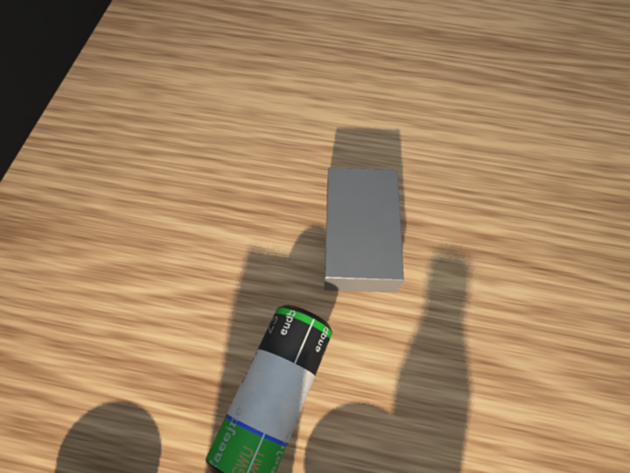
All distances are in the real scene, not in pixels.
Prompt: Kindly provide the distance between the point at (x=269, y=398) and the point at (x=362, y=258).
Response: Around 143 mm.

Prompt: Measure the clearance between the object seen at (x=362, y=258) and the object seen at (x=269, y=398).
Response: Around 36 mm.

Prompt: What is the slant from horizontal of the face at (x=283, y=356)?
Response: Around 1°.

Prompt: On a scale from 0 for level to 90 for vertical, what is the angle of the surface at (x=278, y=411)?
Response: Around 28°.

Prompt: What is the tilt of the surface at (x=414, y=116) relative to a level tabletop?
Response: Around 0°.

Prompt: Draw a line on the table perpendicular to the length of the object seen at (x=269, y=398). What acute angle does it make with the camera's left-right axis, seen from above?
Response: Around 23°.

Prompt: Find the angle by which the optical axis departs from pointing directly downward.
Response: Around 25°.

